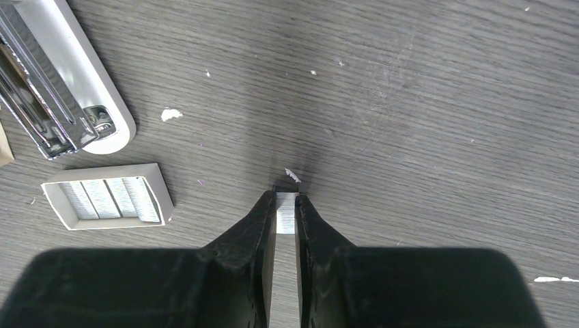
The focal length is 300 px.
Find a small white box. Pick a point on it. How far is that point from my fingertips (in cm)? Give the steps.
Where the fingertips would meet: at (285, 198), depth ≈ 14.9 cm
Small white box: at (85, 179), depth ≈ 14.1 cm
Ahead = object depth - fingertip depth = 14.1 - 14.9 = -0.8 cm
Right of the fingertips ≈ -9.6 cm
Down from the fingertips ≈ -1.0 cm
Distance = sqrt(ahead^2 + right^2 + down^2) = sqrt((-0.8)^2 + (-9.6)^2 + (-1.0)^2) = 9.7 cm
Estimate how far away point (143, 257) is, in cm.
3.3
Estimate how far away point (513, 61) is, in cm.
11.7
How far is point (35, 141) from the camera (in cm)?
11.1
